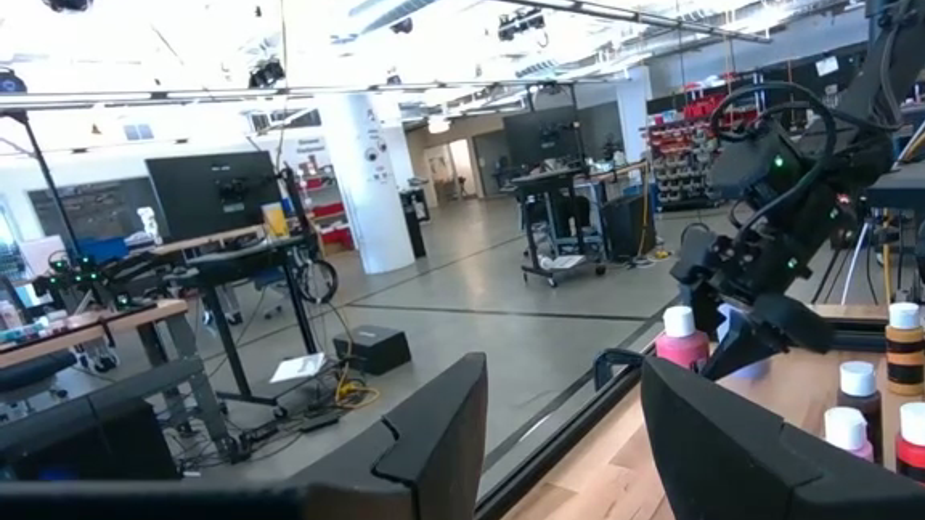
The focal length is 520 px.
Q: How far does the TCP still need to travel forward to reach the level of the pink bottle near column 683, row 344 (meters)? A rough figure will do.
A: Close to 0.35 meters.
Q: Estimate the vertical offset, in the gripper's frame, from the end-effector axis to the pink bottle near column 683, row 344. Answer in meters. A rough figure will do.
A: The gripper should go 0.16 meters down.
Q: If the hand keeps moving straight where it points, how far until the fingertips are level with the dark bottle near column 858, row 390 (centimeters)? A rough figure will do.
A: About 28 centimeters.
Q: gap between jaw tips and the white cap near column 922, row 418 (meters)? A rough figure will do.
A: Close to 0.39 meters.
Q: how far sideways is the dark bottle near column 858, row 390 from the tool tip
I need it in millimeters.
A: From here, 276 millimeters to the right.
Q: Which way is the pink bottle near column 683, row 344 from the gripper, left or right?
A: Right, that's it.
